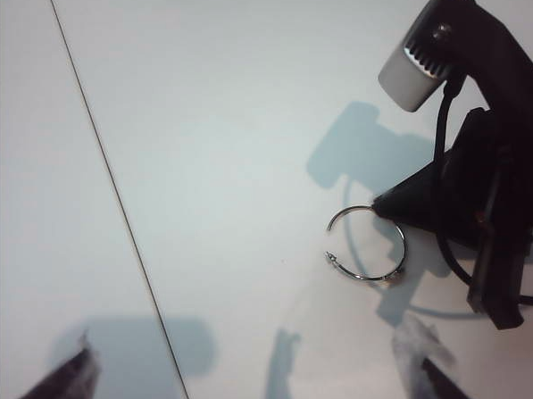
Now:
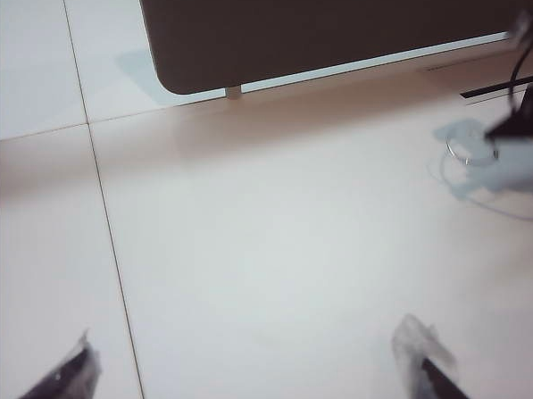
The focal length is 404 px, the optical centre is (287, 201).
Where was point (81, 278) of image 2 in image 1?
[23, 52]
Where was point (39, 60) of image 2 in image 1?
out of view
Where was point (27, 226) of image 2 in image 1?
out of view
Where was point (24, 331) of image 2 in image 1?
out of view
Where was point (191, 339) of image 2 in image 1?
[161, 120]
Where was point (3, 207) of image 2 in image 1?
out of view
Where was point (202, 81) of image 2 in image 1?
out of view
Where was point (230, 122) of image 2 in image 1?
out of view
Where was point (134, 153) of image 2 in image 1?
out of view
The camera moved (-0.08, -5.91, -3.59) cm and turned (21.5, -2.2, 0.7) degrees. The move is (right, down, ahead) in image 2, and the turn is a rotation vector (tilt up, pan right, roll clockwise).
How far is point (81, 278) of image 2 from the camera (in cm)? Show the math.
In image 1: (23, 52)
Lens distortion: small
With the camera's turn undone = (23, 52) rotated by (-21.5, 2.2, -0.7) degrees = (59, 214)
Shift in y = 214 - 278 = -64 px
Pixels from centre = 214 - 201 = 13 px
Depth = (focal length * move down - pixels from centre * move ahead) / shift = (404 * (-5.91) - 13 * (-3.59)) / (-64) = (-2387.64 - (-46.67)) / (-64) = -2340.97 / (-64) = 36.6 cm
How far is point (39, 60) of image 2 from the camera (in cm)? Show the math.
In image 1: out of view, so can't triangulate
Depth ≈ 66.0 cm
